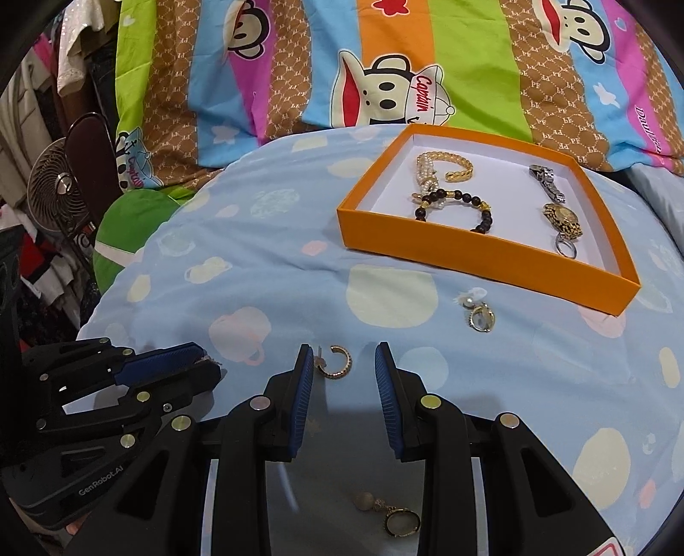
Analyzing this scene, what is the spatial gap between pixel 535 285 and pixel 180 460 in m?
0.181

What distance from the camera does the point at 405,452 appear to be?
0.211ft

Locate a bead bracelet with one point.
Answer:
[460, 208]

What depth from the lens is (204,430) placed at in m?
0.066

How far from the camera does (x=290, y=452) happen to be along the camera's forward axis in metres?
0.065

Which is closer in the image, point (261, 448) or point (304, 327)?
point (261, 448)

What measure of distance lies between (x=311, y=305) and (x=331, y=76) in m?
0.455

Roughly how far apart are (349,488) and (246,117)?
2.117 ft

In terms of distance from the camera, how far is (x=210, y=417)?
4.65 inches

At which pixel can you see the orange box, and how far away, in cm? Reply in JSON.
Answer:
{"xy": [483, 252], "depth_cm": 13.1}

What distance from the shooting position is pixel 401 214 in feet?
0.645

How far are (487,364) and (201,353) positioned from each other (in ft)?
0.521

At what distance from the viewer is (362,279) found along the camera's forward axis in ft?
0.511

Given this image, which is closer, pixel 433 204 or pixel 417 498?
pixel 417 498

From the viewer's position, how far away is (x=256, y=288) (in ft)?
0.569

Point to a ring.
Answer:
[567,248]

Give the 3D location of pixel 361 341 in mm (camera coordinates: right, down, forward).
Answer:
(9, 28, 135)

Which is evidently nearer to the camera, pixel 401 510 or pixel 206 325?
pixel 401 510

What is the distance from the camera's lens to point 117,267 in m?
0.368

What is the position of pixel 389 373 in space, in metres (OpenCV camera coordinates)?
(0.017, 0.032, 0.096)
